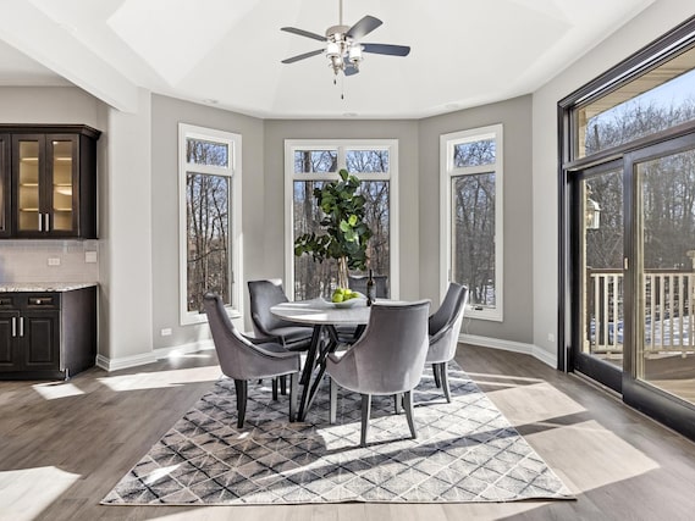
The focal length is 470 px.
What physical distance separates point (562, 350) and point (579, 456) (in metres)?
2.08

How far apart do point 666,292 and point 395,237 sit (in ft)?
11.4

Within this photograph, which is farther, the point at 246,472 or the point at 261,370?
the point at 261,370

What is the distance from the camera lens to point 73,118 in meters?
5.14

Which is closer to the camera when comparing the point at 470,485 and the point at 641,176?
the point at 470,485

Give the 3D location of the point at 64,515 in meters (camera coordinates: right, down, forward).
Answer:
(-1.38, 1.24, 2.30)

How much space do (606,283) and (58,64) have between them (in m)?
5.08

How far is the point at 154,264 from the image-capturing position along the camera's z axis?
542cm

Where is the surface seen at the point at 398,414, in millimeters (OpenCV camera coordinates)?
(392, 1174, 3583)

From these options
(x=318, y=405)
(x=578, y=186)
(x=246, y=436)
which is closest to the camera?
(x=246, y=436)

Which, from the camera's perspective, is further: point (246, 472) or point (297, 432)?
point (297, 432)

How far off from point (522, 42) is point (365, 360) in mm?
3445

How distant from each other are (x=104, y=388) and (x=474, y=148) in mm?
4991

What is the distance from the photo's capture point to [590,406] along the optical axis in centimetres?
375

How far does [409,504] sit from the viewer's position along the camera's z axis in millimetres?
2369

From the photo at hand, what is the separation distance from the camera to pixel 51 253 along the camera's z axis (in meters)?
5.19

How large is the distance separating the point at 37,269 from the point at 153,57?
8.72 feet

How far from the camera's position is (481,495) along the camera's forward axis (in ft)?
8.00

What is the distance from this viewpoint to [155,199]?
5.42 meters

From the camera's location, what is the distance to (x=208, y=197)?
6016 millimetres

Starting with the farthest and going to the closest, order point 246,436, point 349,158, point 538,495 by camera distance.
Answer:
point 349,158 → point 246,436 → point 538,495

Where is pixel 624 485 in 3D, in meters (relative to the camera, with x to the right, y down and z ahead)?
(1.51, 1.22, 2.55)

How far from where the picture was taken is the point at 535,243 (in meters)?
5.43
